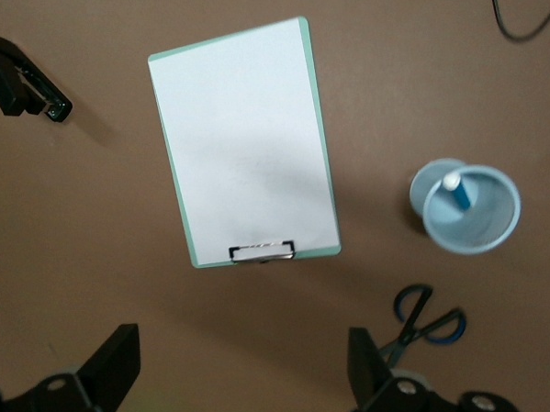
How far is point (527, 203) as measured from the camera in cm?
43.4

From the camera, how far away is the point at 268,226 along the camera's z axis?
49.9 centimetres

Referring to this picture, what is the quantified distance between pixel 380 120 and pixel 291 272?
23.8 cm

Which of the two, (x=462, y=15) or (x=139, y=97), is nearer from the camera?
(x=462, y=15)

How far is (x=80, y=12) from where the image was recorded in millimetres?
491

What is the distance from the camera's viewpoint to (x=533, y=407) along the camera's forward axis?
0.48 meters

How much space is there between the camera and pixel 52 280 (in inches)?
23.33

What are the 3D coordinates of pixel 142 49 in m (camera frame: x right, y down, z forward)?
(-0.182, -0.217, 0.485)

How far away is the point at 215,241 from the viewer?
520 millimetres

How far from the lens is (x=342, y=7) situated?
1.410 feet

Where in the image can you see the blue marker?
[456,191]

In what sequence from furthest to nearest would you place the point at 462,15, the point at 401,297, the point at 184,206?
the point at 184,206 → the point at 401,297 → the point at 462,15

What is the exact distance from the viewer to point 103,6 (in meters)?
0.48

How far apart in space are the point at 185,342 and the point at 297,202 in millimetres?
297

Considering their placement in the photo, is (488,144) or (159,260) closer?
(488,144)

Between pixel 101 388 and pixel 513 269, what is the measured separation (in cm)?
49.5

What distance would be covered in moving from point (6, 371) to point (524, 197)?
89.7cm

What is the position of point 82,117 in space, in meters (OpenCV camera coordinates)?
(-0.287, -0.131, 0.522)
